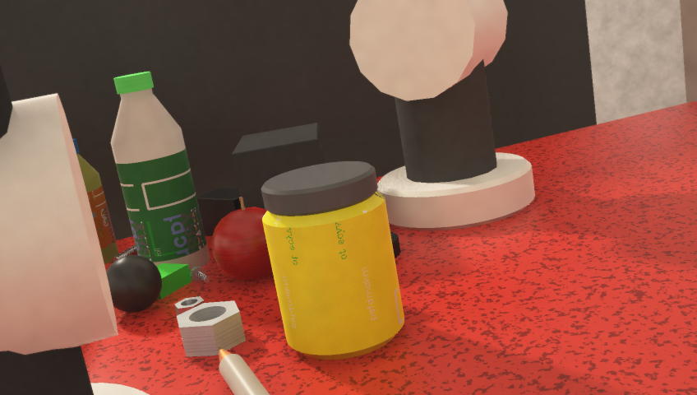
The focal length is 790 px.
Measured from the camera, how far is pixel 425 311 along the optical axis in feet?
1.647

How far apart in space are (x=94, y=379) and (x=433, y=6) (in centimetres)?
36.8

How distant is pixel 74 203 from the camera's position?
28.1 cm

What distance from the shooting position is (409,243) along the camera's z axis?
2.111 feet

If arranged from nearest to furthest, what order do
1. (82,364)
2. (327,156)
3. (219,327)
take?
(82,364), (219,327), (327,156)

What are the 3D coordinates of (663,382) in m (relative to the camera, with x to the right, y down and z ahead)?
(0.149, 0.087, 0.372)

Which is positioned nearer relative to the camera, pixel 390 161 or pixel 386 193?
pixel 386 193

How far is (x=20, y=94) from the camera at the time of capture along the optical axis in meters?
0.990

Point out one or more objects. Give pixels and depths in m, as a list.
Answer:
- jar (332, 259): 0.435 m
- bolt (199, 274): 0.631 m
- bottle (156, 177): 0.644 m
- ball (134, 283): 0.572 m

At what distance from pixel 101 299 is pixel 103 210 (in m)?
0.468

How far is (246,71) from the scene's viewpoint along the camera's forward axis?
42.22 inches

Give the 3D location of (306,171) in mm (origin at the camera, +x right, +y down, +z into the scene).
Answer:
(-25, -16, 475)

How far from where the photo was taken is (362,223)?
43.7 centimetres

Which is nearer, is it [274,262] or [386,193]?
[274,262]

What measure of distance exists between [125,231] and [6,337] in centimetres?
79.1

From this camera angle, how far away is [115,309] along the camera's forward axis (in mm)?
607

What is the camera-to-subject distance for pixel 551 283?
51.1cm

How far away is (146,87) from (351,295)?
30.1 cm
